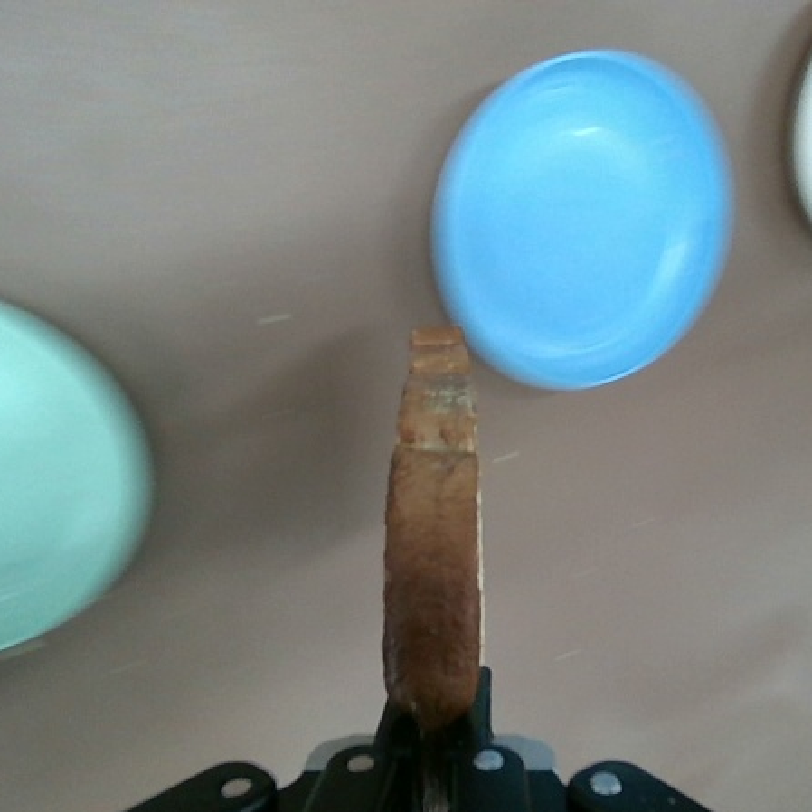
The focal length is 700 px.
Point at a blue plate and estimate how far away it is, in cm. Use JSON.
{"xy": [581, 226], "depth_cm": 43.9}
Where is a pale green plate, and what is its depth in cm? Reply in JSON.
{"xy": [22, 442], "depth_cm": 36.0}
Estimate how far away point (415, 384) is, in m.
0.159
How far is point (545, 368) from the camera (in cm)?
45.4
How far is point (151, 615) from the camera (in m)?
0.425
